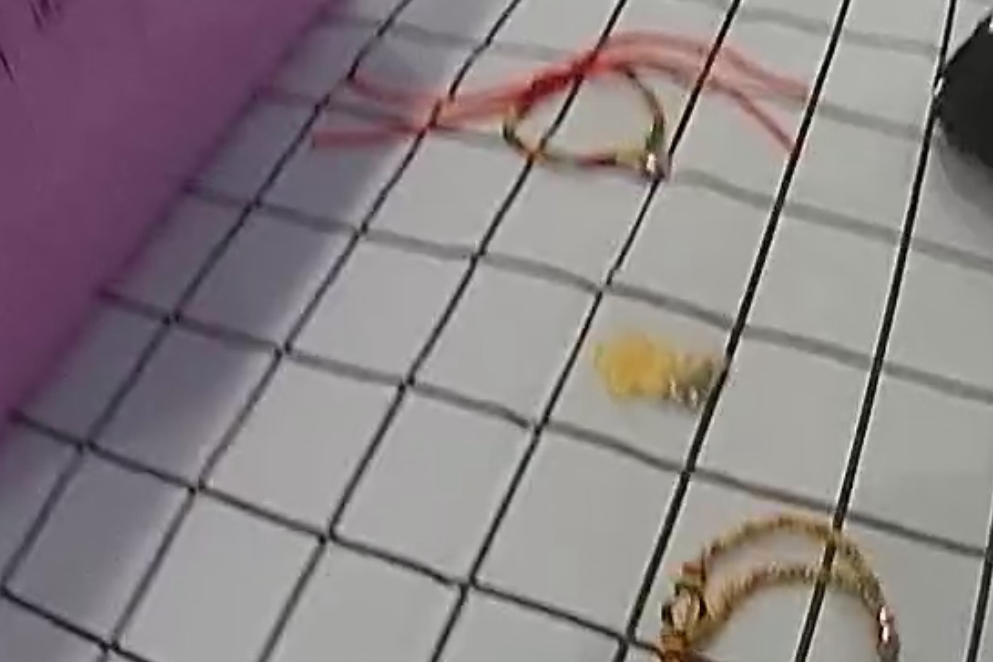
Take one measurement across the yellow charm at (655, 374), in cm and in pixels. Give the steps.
Physical size ≈ 3.3 cm
Opposite edges: (592, 355), (713, 391)
Size in pixels = √((713 − 592)² + (391 − 355)²) = 126 px
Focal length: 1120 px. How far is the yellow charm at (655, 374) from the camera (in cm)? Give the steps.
Depth = focal length × physical size ÷ size in pixels = 1120 × 3.3 ÷ 126 = 29.3 cm
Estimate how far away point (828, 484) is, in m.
0.27
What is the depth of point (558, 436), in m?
0.28
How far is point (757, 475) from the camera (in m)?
0.27
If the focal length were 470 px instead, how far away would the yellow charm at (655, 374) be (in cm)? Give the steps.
Depth = focal length × physical size ÷ size in pixels = 470 × 3.3 ÷ 126 = 12.3 cm
